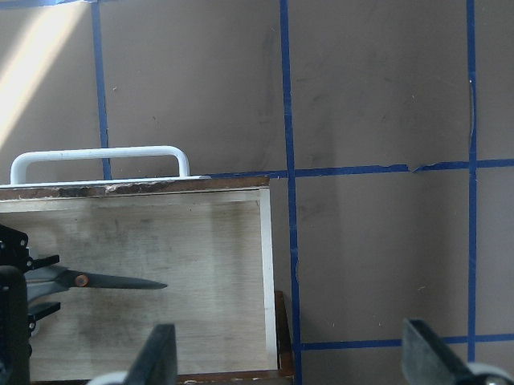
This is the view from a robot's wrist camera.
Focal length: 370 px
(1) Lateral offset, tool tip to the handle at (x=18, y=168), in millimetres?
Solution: Left by 237 millimetres
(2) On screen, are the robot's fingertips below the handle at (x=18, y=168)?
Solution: Yes
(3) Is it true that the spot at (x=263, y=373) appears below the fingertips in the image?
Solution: Yes
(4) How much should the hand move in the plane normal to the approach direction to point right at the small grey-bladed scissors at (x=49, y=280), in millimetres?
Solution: Left by 220 millimetres and down by 49 millimetres
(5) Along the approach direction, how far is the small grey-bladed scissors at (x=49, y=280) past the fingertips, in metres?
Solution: ~0.199 metres
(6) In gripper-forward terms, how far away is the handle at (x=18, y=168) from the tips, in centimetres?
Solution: ~19.1 centimetres
